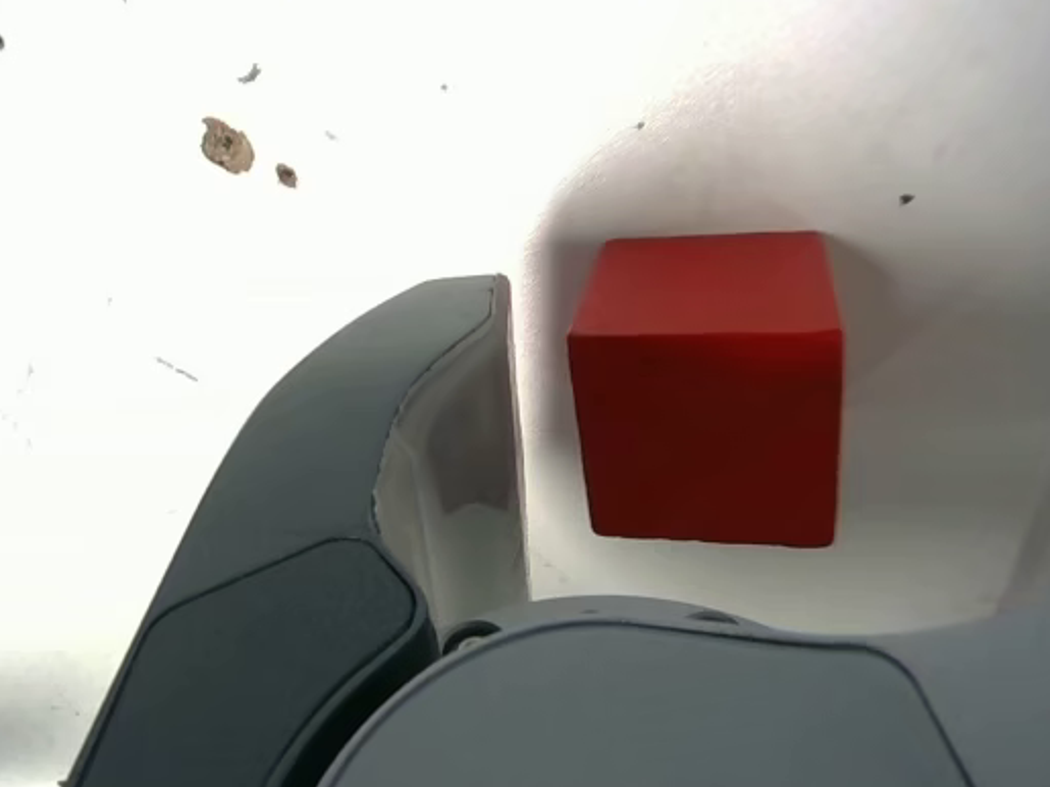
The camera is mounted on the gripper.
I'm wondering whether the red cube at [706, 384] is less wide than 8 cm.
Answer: yes
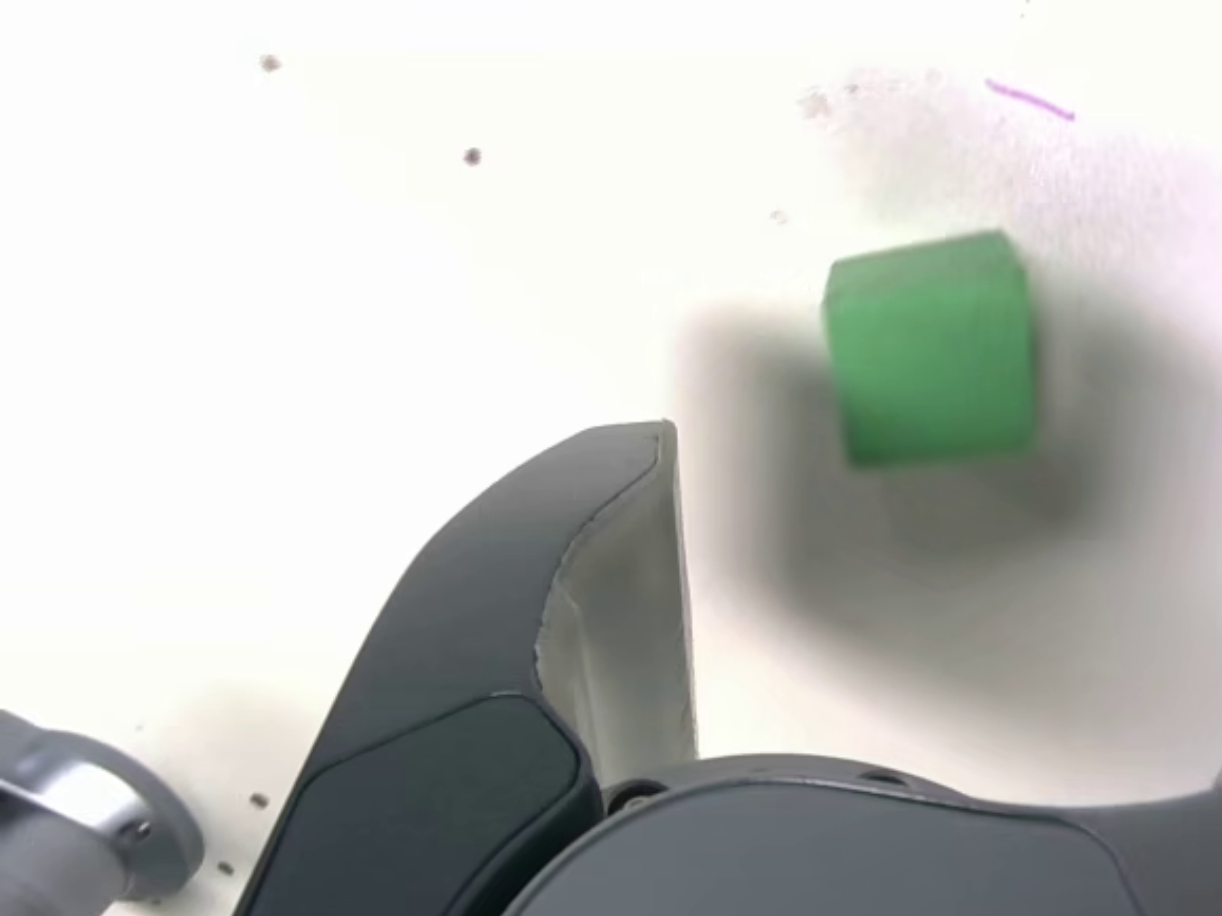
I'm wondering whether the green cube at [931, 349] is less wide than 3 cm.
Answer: no
